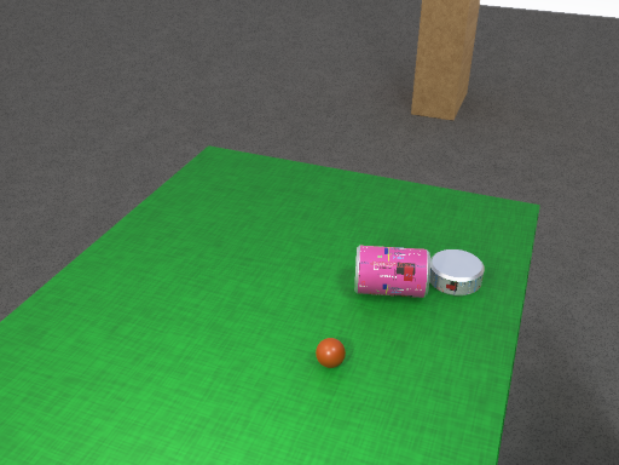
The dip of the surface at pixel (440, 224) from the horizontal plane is 0 deg.
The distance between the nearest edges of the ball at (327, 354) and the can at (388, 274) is 11.8 cm.
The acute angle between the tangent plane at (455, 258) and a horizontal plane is 0 deg.
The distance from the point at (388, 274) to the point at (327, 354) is 17.4 cm.
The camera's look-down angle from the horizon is 33 deg.
